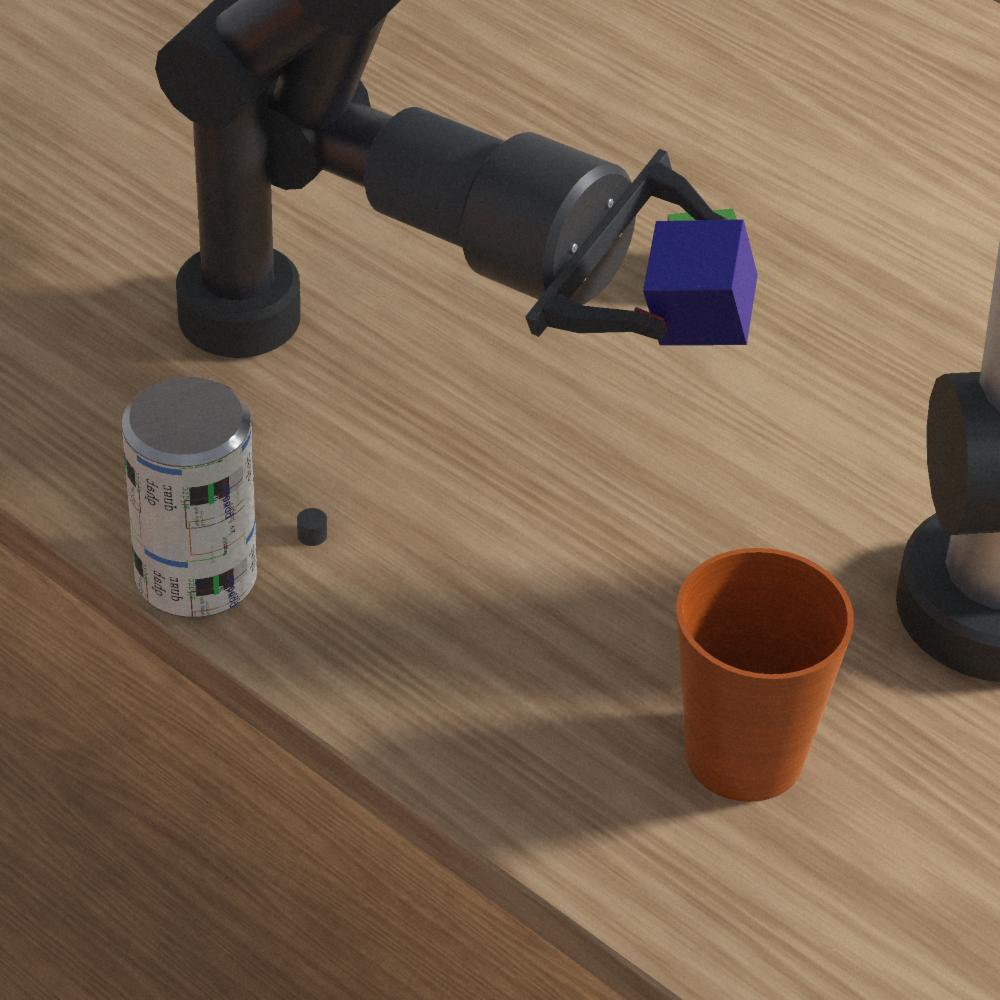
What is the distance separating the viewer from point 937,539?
1.549 m

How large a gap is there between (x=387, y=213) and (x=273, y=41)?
0.410ft

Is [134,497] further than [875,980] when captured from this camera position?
Yes

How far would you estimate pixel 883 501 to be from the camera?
161.8cm

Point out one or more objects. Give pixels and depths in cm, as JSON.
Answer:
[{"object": "cup", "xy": [764, 634], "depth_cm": 146.7}, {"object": "cube", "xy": [701, 281], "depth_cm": 146.9}]

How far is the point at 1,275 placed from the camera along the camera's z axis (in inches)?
68.10

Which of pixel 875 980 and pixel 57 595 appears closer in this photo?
pixel 875 980

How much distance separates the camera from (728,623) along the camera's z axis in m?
1.460

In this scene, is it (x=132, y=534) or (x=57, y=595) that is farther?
(x=57, y=595)

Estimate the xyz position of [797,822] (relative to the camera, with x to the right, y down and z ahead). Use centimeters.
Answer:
(15.1, 16.3, 145.4)

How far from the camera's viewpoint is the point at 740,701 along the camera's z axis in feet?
4.573

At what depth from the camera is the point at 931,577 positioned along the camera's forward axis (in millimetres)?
1529

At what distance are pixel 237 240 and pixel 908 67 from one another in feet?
1.703

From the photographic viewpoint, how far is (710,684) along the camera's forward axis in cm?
139.6

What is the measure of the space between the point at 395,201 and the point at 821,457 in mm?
287

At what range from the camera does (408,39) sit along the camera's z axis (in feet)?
6.267

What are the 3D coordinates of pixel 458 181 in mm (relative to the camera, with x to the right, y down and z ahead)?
(-22, -171, 1543)

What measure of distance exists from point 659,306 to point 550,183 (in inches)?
3.55
